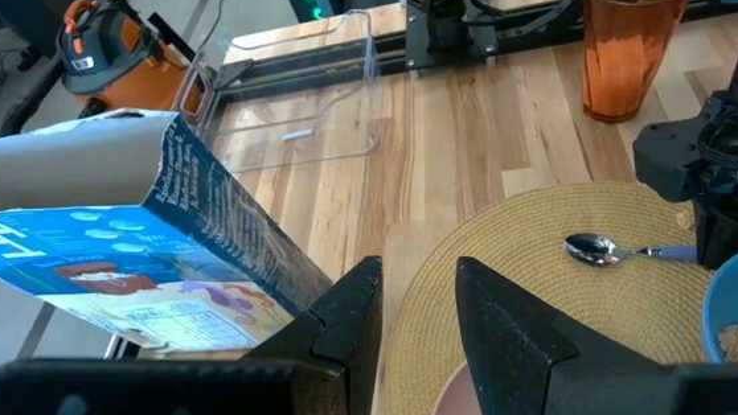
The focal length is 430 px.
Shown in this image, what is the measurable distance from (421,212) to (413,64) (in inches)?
9.32

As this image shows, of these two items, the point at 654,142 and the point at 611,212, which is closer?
the point at 654,142

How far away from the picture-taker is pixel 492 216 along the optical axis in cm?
45.6

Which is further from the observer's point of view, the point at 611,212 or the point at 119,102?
the point at 119,102

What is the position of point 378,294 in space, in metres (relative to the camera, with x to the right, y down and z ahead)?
(0.002, 0.018, 0.091)

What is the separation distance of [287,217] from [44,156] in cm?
29.2

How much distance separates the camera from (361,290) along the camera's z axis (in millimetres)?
84

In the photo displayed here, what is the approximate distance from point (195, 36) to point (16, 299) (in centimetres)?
175.2

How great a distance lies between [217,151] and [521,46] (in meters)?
0.47

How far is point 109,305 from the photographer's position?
0.36m

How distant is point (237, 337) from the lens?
40.6 cm

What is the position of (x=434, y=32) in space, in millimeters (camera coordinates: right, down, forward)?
(90, -241, 582)

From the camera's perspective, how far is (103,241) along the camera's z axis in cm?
26.3

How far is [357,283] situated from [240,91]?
0.67m

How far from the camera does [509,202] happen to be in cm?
45.8

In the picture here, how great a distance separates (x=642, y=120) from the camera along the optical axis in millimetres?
472

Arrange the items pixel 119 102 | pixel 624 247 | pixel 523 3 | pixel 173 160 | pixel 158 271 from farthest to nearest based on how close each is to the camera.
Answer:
pixel 119 102
pixel 523 3
pixel 624 247
pixel 158 271
pixel 173 160

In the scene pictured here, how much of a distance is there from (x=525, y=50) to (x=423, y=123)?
0.19 metres

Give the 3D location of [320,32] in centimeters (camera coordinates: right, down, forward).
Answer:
(-8.4, -30.5, 74.3)

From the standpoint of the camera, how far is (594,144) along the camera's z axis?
472mm

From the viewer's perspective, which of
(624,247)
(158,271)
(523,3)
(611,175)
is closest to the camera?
(158,271)

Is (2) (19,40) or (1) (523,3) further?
(2) (19,40)

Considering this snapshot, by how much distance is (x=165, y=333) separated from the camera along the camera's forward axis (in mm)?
403
